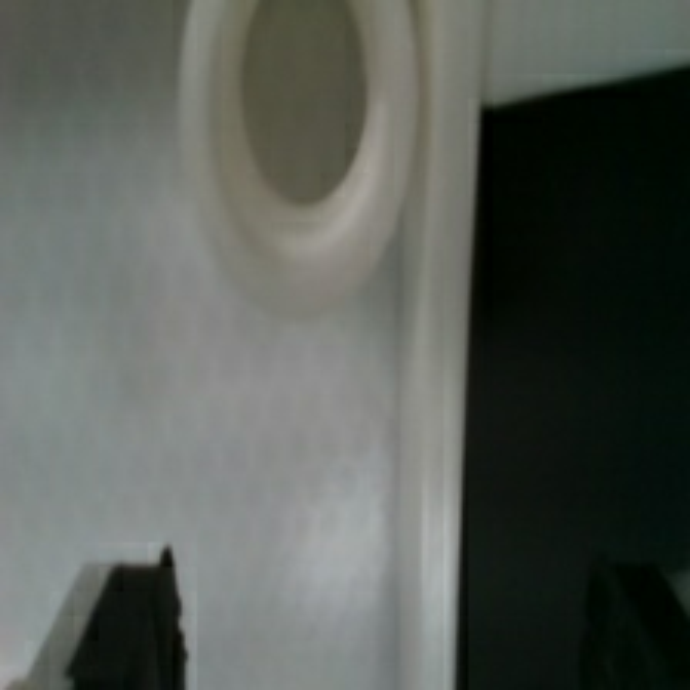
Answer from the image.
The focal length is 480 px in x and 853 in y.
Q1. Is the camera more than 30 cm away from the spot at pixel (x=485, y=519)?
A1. No.

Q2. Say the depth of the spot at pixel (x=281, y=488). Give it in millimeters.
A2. 111

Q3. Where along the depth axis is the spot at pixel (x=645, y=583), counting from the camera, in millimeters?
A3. 75

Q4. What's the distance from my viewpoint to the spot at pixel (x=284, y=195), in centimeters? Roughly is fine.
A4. 10

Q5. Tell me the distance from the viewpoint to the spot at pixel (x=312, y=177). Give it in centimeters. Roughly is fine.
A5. 10

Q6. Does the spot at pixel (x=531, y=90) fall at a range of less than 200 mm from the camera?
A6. Yes.

